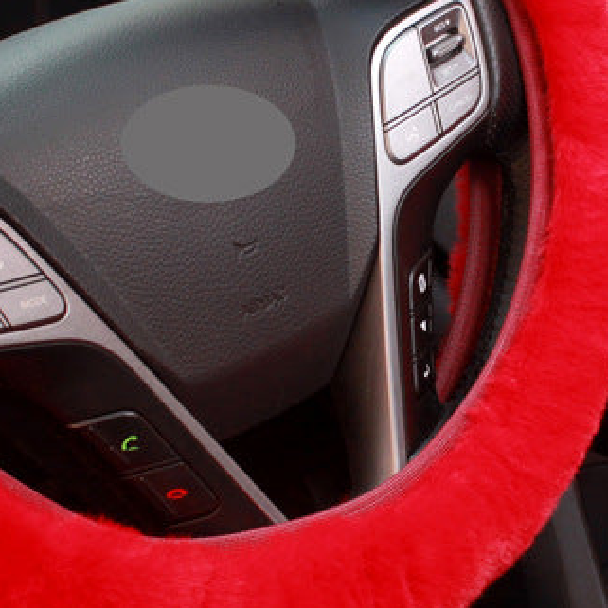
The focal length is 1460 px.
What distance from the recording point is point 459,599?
613 millimetres

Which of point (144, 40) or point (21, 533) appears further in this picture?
point (144, 40)

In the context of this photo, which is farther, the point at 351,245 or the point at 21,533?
the point at 351,245

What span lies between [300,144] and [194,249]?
0.23 feet

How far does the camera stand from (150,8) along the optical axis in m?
0.63

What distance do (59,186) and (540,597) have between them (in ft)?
2.21

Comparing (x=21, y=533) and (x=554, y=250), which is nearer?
(x=21, y=533)

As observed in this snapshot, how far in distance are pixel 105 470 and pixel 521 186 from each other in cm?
25

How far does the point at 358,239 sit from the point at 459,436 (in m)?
0.10

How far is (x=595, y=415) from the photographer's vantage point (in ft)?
2.20

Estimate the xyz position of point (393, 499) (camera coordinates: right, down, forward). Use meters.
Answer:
(0.04, 0.08, 0.60)

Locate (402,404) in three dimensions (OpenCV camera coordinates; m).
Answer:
(0.04, 0.04, 0.66)

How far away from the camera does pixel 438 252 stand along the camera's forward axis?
3.59 ft

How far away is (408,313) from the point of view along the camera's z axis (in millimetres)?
672

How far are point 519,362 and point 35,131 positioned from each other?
23 cm

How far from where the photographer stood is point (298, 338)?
638 millimetres

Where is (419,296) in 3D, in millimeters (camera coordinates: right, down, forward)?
(54, -4, 688)

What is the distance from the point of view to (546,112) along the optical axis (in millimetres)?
673

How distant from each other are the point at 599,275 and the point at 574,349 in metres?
0.04

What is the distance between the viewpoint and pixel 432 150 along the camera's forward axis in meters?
0.67

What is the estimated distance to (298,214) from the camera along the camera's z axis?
63cm
